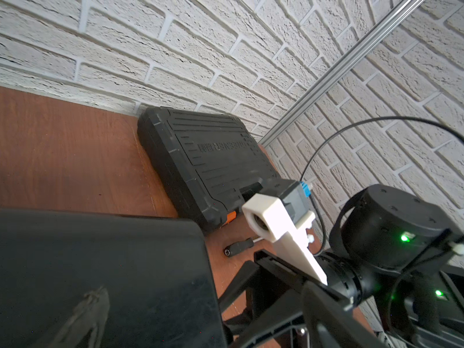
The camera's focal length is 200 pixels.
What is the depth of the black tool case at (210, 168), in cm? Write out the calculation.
Actual span ≈ 26.3 cm
Endpoints: (171, 109), (240, 213)
Span in pixels = √((240 − 171)² + (213 − 109)²) = 125 px
Distance = focal length × actual span ÷ span in pixels = 200 × 26.3 ÷ 125 = 42.1 cm
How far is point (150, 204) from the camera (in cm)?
37.5
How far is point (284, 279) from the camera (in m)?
0.176
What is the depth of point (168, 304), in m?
0.127
